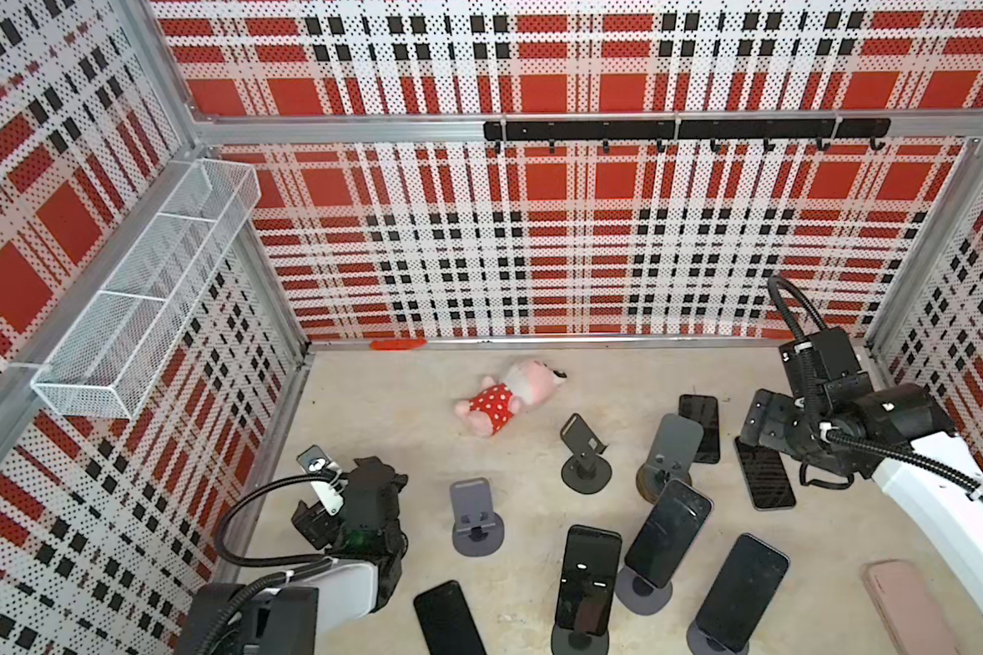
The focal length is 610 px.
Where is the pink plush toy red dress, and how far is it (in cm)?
(530, 384), 108.1 cm
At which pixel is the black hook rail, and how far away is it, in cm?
(605, 131), 90.1 cm
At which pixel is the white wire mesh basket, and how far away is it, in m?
(105, 371), 0.687 m
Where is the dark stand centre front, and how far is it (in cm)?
(573, 649), 85.4 cm
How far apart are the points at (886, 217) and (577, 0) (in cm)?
63.7
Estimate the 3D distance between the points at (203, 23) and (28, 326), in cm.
46.6
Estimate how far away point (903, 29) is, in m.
0.82
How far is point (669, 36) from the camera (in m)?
0.83
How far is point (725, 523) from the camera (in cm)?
99.6
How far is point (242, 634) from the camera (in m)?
0.50
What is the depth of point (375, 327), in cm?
126.3
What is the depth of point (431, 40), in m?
0.83
